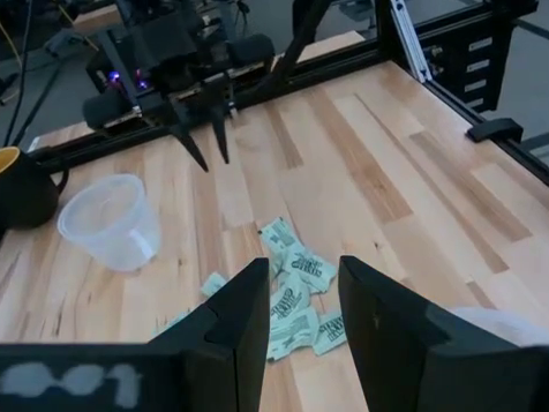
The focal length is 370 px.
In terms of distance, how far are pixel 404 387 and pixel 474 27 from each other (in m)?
0.80

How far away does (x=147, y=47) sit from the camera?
304 millimetres

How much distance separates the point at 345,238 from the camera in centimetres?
42.4

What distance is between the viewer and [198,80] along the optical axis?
1.162 ft

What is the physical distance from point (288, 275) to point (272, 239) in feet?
0.20

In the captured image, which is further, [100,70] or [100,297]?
[100,70]

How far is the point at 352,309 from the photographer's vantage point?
9.3cm

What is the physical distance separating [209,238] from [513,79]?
2.42 metres

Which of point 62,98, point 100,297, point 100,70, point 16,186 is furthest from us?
point 62,98

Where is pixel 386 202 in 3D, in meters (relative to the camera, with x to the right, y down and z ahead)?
(0.135, -0.004, 0.448)

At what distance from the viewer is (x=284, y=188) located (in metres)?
0.51

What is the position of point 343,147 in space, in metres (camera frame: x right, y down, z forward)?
(0.101, -0.086, 0.550)

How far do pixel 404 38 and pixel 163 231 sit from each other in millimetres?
508

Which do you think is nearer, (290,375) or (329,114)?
(290,375)

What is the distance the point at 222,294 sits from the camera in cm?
7.9

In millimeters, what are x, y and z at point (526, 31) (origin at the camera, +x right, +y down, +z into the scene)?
(1742, -1202, 2565)

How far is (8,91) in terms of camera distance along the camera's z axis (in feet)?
13.60

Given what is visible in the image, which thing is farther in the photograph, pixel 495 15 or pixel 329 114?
pixel 495 15

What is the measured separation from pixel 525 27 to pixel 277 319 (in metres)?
3.13

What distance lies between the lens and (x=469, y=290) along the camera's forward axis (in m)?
0.34

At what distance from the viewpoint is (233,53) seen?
1.161 ft

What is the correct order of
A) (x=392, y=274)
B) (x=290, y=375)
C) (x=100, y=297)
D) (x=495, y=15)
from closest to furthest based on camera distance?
(x=290, y=375) → (x=392, y=274) → (x=100, y=297) → (x=495, y=15)

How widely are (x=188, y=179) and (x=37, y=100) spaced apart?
12.177ft
